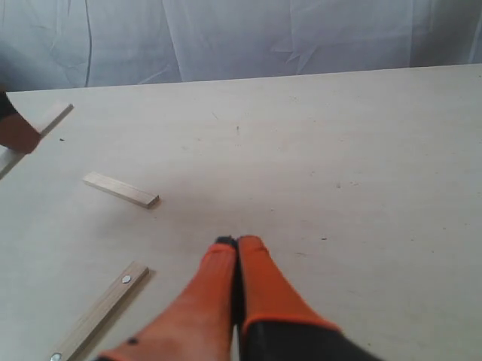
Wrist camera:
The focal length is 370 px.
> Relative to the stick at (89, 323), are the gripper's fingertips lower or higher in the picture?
higher
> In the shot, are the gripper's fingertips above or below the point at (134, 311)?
above
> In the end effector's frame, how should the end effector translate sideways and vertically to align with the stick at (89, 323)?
11.9 cm to the left, 15.4 cm down
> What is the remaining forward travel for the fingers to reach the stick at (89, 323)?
13.8 cm
